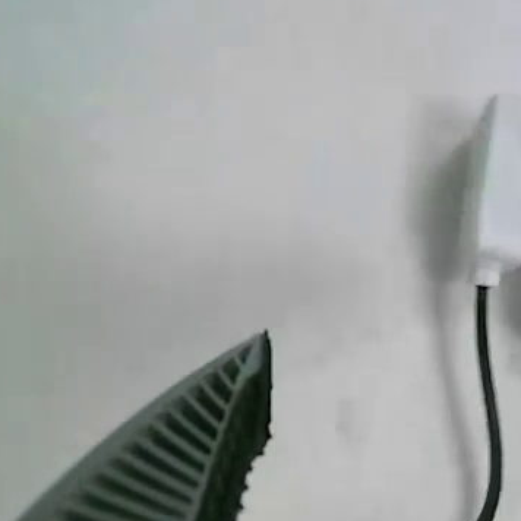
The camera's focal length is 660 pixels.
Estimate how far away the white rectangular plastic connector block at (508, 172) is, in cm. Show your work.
True size ≈ 4.7 cm
Edges: (502, 271), (514, 97)
Apparent size = sqrt((514 - 502)^2 + (271 - 97)^2) = 174 px
Depth = focal length * true size / apparent size = 660 * 4.7 / 174 = 17.8 cm
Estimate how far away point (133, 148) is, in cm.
20.9
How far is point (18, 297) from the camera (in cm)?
20.9
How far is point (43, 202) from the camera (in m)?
0.211
